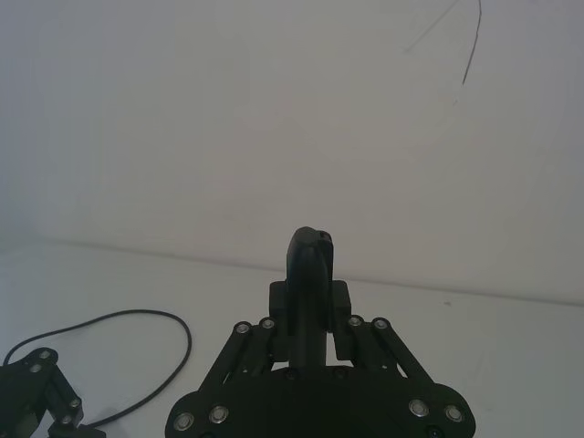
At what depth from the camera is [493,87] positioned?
18.85 inches

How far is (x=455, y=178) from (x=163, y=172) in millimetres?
492

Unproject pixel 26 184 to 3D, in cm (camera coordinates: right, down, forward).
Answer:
(-54.8, -7.0, 72.6)

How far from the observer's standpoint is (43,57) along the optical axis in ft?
1.967

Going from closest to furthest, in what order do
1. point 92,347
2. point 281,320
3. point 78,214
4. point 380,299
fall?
point 281,320 → point 92,347 → point 380,299 → point 78,214

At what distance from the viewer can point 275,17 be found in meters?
0.497

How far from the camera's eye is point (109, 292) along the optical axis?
612mm

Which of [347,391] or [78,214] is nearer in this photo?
[347,391]

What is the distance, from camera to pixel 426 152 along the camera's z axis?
0.534 m

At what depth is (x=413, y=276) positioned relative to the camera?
62.8 cm

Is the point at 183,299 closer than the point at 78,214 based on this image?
Yes

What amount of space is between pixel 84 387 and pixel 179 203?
12.99 inches

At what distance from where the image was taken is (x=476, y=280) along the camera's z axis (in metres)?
0.608

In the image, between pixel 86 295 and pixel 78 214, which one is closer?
pixel 86 295

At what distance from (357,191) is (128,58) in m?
0.424

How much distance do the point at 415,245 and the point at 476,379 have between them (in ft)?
0.725

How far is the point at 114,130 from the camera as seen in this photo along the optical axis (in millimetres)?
630

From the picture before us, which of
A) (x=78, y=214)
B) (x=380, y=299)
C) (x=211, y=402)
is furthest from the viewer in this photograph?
(x=78, y=214)

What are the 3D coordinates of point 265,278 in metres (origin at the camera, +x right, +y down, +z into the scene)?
(-0.051, 0.107, 0.644)

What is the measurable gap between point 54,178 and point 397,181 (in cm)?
65.3

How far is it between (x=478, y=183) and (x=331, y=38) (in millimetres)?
303

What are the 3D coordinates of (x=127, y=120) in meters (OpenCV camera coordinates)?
(-0.288, -0.170, 0.616)

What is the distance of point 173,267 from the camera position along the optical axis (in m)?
0.674
